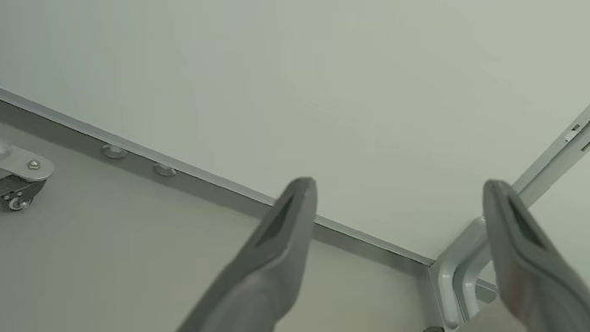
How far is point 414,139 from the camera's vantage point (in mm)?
707

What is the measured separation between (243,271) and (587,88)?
2.480 feet

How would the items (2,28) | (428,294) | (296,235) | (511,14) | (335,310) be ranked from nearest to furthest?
(296,235) → (511,14) → (2,28) → (335,310) → (428,294)

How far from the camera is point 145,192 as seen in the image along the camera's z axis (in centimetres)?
78.6

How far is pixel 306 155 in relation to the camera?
2.436 feet

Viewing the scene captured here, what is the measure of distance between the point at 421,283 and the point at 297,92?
0.54 m

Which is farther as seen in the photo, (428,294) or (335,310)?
(428,294)

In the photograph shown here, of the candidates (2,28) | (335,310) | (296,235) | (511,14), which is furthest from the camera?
(335,310)

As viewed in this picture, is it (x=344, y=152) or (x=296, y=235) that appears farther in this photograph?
(x=344, y=152)

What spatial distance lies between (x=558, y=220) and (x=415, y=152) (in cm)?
37.7

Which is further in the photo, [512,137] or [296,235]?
[512,137]

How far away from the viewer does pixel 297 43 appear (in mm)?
631

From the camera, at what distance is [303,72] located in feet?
2.15

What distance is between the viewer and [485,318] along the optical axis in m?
0.62

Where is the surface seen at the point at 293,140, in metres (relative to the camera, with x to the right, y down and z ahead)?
(0.000, -0.042, 0.726)

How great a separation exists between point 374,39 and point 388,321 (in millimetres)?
529

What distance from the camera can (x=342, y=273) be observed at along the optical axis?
0.84 meters

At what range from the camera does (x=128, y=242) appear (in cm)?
69.9

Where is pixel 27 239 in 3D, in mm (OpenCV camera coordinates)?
(-354, 100, 637)

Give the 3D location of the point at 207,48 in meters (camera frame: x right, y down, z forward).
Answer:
(-0.122, -0.169, 0.646)

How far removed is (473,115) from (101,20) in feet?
1.89

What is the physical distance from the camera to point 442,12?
22.97 inches

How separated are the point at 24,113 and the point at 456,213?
2.598ft
